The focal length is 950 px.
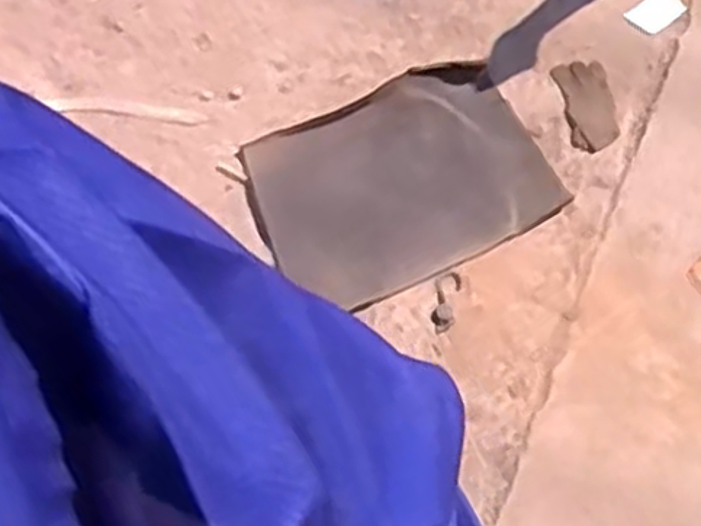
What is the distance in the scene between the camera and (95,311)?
181mm

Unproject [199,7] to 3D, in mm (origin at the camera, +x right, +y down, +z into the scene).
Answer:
(-258, -451, 1772)

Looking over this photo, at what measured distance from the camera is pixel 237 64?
1740mm

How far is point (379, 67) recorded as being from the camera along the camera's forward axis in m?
1.712

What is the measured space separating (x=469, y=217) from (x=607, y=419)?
1.304 ft

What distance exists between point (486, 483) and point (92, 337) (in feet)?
4.263

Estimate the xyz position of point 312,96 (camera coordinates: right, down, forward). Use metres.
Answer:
(-0.060, -0.289, 1.702)

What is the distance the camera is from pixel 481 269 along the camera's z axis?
1537mm

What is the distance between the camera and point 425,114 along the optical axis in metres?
1.639

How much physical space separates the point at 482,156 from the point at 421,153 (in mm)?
103

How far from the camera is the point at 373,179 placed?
1.619m

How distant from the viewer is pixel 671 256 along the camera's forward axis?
150.6 cm

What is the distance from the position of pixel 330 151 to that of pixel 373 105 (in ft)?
0.368

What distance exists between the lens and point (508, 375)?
4.870ft

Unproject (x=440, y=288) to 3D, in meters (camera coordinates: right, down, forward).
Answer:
(0.146, 0.041, 1.528)

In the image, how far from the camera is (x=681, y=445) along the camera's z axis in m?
1.419
